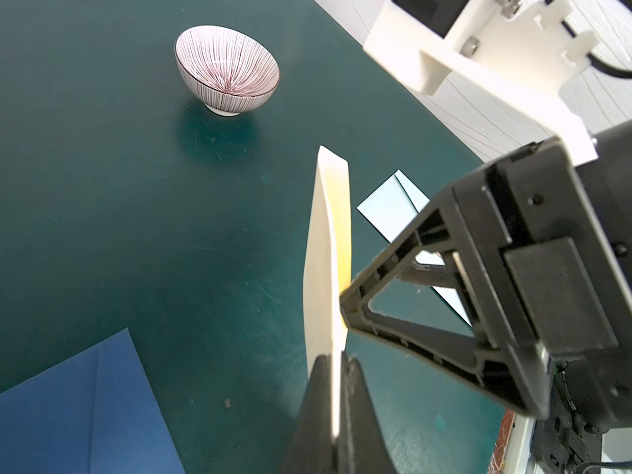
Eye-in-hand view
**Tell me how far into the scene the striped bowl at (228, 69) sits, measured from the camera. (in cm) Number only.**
38.9

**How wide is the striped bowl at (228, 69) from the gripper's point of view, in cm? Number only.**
11.3

